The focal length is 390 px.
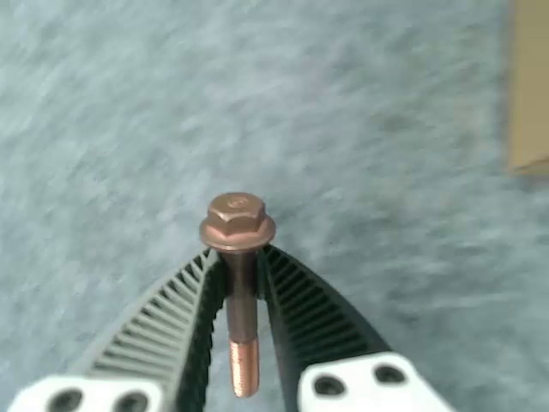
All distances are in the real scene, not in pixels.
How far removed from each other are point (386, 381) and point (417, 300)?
0.277ft

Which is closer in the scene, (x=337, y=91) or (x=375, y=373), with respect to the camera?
(x=375, y=373)

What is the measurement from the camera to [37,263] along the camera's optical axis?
161mm

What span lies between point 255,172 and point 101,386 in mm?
108

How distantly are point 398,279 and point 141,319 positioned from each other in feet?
0.337

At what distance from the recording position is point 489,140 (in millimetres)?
159

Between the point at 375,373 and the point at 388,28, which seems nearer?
the point at 375,373

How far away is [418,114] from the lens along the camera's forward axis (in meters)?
0.164

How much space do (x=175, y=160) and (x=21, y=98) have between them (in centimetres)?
7.5

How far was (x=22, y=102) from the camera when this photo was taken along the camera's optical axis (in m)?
0.171

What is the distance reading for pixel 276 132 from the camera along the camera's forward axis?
0.167 metres

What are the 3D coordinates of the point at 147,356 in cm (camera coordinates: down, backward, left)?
(3.1, -8.2, 2.7)

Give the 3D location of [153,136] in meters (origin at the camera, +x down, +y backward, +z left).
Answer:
(-0.032, -0.169, 0.053)

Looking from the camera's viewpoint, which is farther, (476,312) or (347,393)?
(476,312)

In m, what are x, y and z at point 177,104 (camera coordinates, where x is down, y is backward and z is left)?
(-0.046, -0.171, 0.042)

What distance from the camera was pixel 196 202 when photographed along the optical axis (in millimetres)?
163

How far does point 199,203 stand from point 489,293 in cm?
12.1

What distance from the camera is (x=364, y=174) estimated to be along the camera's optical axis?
162 mm

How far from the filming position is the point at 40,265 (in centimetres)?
16.1

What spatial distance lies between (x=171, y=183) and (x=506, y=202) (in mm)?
137

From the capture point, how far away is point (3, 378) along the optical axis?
0.503ft
